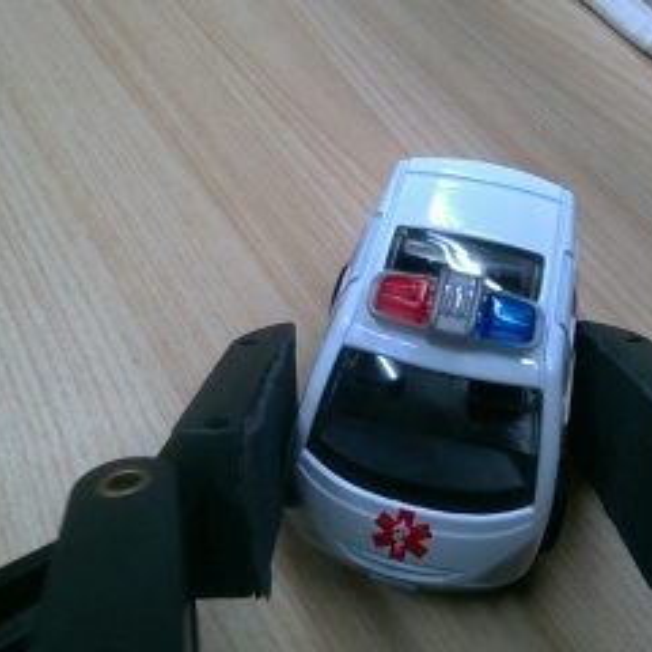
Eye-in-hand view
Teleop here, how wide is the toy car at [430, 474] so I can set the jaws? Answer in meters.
I'd put it at 0.035 meters.
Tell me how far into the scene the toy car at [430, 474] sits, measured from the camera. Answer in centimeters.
7.6 centimeters.
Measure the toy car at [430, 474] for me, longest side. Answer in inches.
Roughly 2.4 inches.
